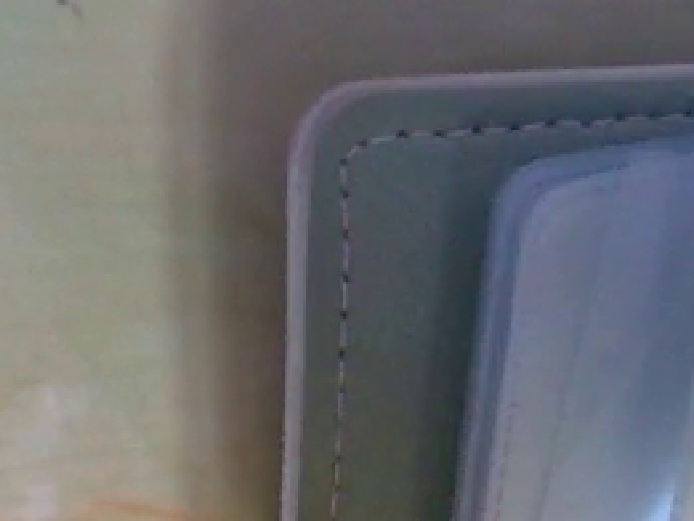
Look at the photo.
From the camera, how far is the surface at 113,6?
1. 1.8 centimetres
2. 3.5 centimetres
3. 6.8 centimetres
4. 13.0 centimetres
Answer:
3.
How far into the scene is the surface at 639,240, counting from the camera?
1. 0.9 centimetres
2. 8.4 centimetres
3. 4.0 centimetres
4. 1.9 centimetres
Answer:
2.
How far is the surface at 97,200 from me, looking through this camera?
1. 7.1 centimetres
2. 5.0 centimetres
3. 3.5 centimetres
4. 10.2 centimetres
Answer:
1.
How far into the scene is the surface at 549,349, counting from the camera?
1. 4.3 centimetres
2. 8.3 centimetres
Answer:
2.
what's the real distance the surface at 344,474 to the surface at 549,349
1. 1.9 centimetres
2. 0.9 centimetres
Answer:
1.
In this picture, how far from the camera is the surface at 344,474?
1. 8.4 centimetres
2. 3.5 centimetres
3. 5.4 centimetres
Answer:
1.
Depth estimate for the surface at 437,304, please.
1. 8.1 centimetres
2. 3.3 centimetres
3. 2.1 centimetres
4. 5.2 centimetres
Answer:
1.
